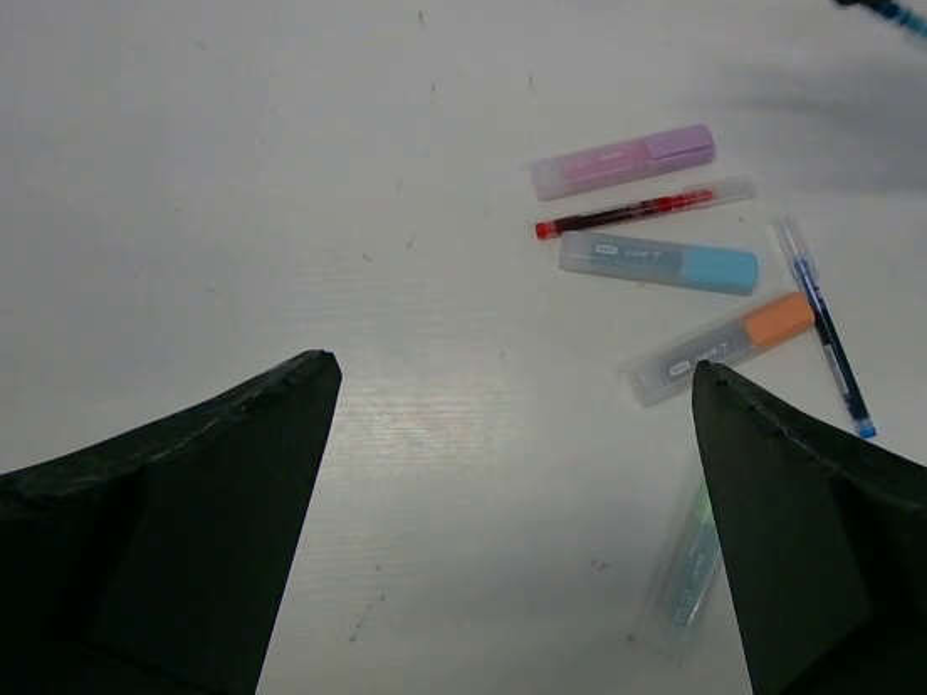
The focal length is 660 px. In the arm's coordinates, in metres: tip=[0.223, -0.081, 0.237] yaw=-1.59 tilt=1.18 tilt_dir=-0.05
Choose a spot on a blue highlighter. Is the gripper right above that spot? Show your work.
Blue highlighter: pixel (726, 271)
Going straight down, the gripper lands at: (494, 447)
Offset right in the image ≈ 0.132 m
Offset up in the image ≈ 0.102 m
Image right, in the arm's axes = (cos(yaw), sin(yaw)) = (cos(-1.59), sin(-1.59)) = (-0.019, -1.000)
Image up, in the arm's axes = (-sin(yaw), cos(yaw)) = (1.000, -0.019)
Move = offset right × image right + offset up × image up = 0.132 × (-0.019, -1.000) + 0.102 × (1.000, -0.019) = (0.099, -0.134) m
Goal = tip + move = (0.223, -0.081) + (0.099, -0.134) = (0.322, -0.215) m
Distance to move = √(0.099² + (-0.134)²) = 0.167 m
Lined up (within 0.02 m)? 0.167 ≥ 0.02, so no
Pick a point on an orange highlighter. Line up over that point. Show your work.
Orange highlighter: pixel (662, 375)
Going straight down, the gripper lands at: (494, 447)
Offset right in the image ≈ 0.094 m
Offset up in the image ≈ 0.041 m
Image right, in the arm's axes = (cos(yaw), sin(yaw)) = (cos(-1.59), sin(-1.59)) = (-0.019, -1.000)
Image up, in the arm's axes = (-sin(yaw), cos(yaw)) = (1.000, -0.019)
Move = offset right × image right + offset up × image up = 0.094 × (-0.019, -1.000) + 0.041 × (1.000, -0.019) = (0.039, -0.095) m
Goal = tip + move = (0.223, -0.081) + (0.039, -0.095) = (0.262, -0.176) m
Distance to move = √(0.039² + (-0.095)²) = 0.103 m
Lined up already (within 0.02 m)? 0.103 ≥ 0.02, so no
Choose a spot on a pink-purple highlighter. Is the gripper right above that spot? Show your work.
Pink-purple highlighter: pixel (684, 148)
Going straight down, the gripper lands at: (494, 447)
Offset right in the image ≈ 0.112 m
Offset up in the image ≈ 0.180 m
Image right, in the arm's axes = (cos(yaw), sin(yaw)) = (cos(-1.59), sin(-1.59)) = (-0.019, -1.000)
Image up, in the arm's axes = (-sin(yaw), cos(yaw)) = (1.000, -0.019)
Move = offset right × image right + offset up × image up = 0.112 × (-0.019, -1.000) + 0.180 × (1.000, -0.019) = (0.178, -0.115) m
Goal = tip + move = (0.223, -0.081) + (0.178, -0.115) = (0.401, -0.196) m
Distance to move = √(0.178² + (-0.115)²) = 0.212 m
Lined up (within 0.02 m)? 0.212 ≥ 0.02, so no
